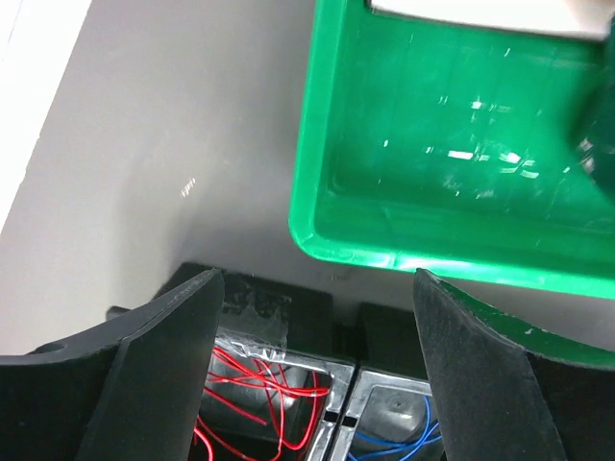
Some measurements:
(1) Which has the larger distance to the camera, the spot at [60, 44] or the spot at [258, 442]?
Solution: spot at [258, 442]
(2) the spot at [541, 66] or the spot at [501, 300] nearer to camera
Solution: spot at [541, 66]
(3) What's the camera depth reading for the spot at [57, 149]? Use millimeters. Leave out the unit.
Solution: 228
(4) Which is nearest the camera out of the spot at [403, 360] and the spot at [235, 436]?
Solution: spot at [403, 360]
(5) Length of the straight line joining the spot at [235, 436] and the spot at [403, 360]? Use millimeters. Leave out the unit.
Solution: 182
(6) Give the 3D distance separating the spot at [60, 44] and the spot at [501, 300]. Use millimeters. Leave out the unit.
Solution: 308
